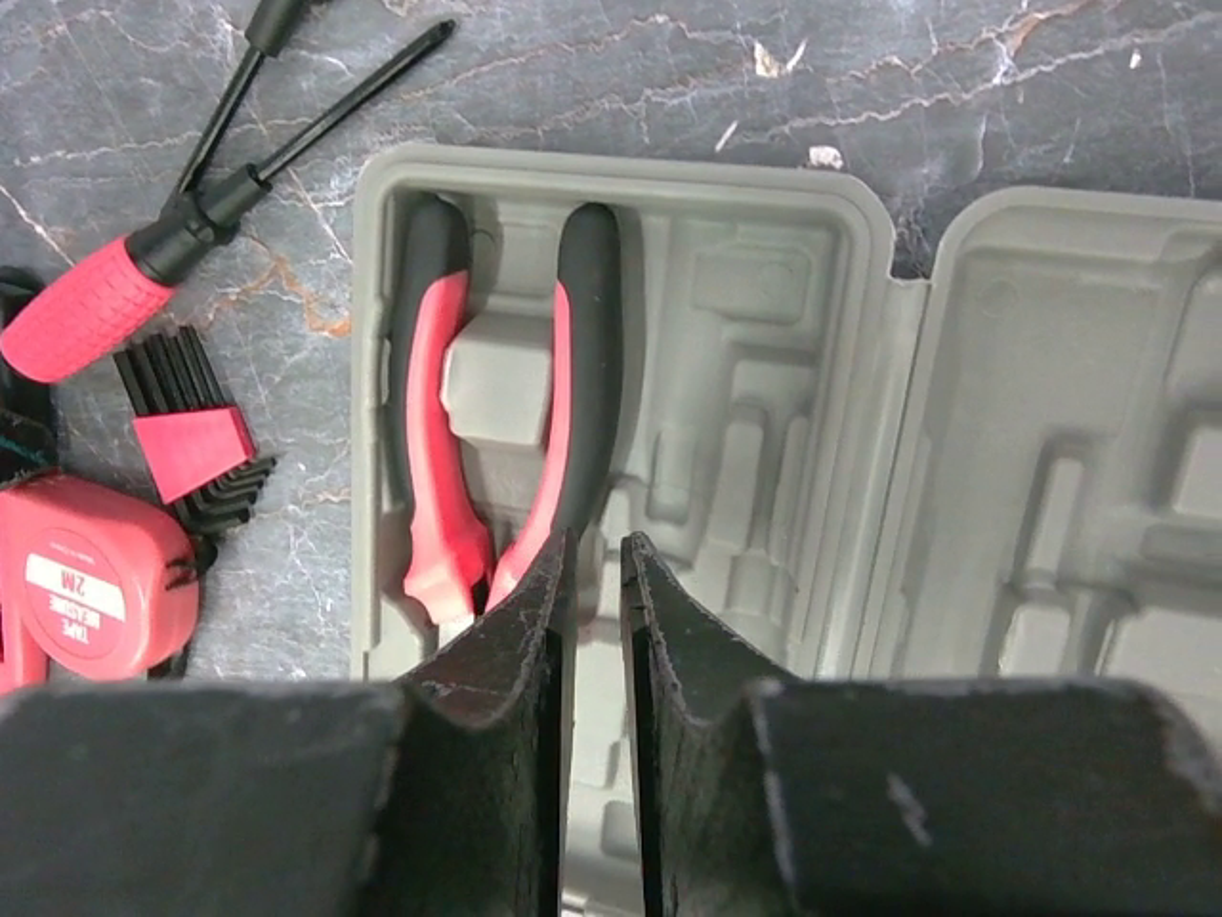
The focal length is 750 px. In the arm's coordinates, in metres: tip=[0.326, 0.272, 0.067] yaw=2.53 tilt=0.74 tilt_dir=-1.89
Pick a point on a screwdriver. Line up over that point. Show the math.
Screwdriver: at (83, 316)
Where the gripper would land: (636, 505)
Gap right in the picture ≈ -0.156 m
Gap up in the picture ≈ 0.047 m
Picture right, in the arm's axes = (cos(yaw), sin(yaw)) = (cos(2.53), sin(2.53)) = (-0.819, 0.574)
Picture up, in the arm's axes = (-sin(yaw), cos(yaw)) = (-0.574, -0.819)
Move = gap right × picture right + gap up × picture up = -0.156 × (-0.819, 0.574) + 0.047 × (-0.574, -0.819) = (0.101, -0.128) m
New position = tip + move = (0.326, 0.272) + (0.101, -0.128) = (0.427, 0.144) m
Distance to move = √(0.101² + (-0.128)²) = 0.163 m
Lined up already (within 0.02 m)? 0.163 ≥ 0.02, so no
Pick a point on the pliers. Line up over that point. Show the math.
Pliers: at (455, 577)
Where the gripper would land: (636, 505)
Gap right in the picture ≈ -0.046 m
Gap up in the picture ≈ -0.020 m
Picture right, in the arm's axes = (cos(yaw), sin(yaw)) = (cos(2.53), sin(2.53)) = (-0.819, 0.574)
Picture up, in the arm's axes = (-sin(yaw), cos(yaw)) = (-0.574, -0.819)
Move = gap right × picture right + gap up × picture up = -0.046 × (-0.819, 0.574) + (-0.020) × (-0.574, -0.819) = (0.049, -0.010) m
New position = tip + move = (0.326, 0.272) + (0.049, -0.010) = (0.375, 0.262) m
Distance to move = √(0.049² + (-0.010)²) = 0.050 m
Lined up already (within 0.02 m)? 0.050 ≥ 0.02, so no
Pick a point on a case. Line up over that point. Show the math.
Case: at (951, 472)
Where the gripper would land: (636, 505)
Gap right in the picture ≈ 0.073 m
Gap up in the picture ≈ 0.009 m
Picture right, in the arm's axes = (cos(yaw), sin(yaw)) = (cos(2.53), sin(2.53)) = (-0.819, 0.574)
Picture up, in the arm's axes = (-sin(yaw), cos(yaw)) = (-0.574, -0.819)
Move = gap right × picture right + gap up × picture up = 0.073 × (-0.819, 0.574) + 0.009 × (-0.574, -0.819) = (-0.065, 0.035) m
New position = tip + move = (0.326, 0.272) + (-0.065, 0.035) = (0.261, 0.307) m
Distance to move = √((-0.065)² + 0.035²) = 0.074 m
Lined up already (within 0.02 m)? 0.074 ≥ 0.02, so no
